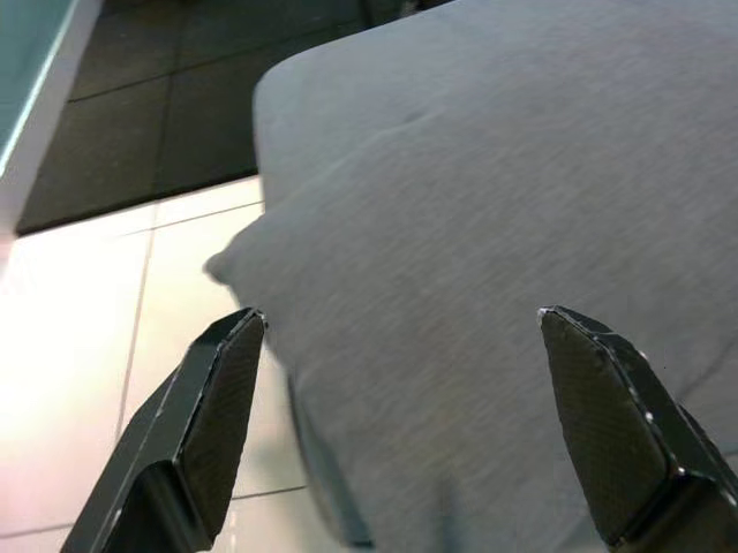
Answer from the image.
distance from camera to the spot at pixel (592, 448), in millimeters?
About 87 mm.
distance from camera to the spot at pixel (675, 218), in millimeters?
About 231 mm.
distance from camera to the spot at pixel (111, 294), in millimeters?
About 901 mm.
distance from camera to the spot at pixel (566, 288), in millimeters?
About 229 mm.
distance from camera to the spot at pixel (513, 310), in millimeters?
About 230 mm.
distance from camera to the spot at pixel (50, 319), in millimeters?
About 899 mm.
